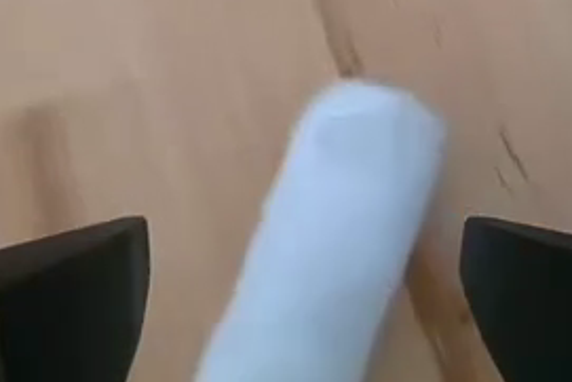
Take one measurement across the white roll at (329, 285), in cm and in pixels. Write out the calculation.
True span ≈ 3.3 cm
Opposite edges: (248, 252), (388, 309)
Span in the image = √((388 - 248)² + (309 - 252)²) = 151 px
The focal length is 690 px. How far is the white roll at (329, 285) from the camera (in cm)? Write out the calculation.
Depth = focal length × true span / span in the image = 690 × 3.3 / 151 = 15.1 cm
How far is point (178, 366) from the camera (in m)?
0.158
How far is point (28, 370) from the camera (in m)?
0.066
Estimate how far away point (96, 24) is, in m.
0.174
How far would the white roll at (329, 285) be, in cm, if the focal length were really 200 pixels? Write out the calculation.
Depth = focal length × true span / span in the image = 200 × 3.3 / 151 = 4.4 cm
